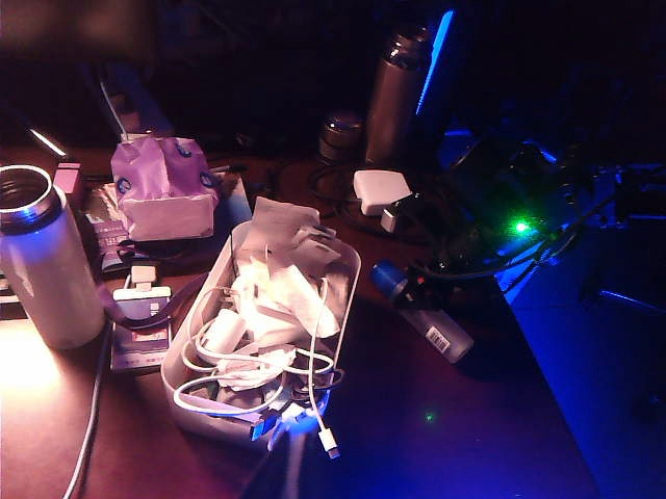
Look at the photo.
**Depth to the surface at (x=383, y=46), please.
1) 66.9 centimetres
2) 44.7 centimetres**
1

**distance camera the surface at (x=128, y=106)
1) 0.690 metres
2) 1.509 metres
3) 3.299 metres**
1

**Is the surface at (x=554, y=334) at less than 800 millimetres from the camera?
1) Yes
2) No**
2

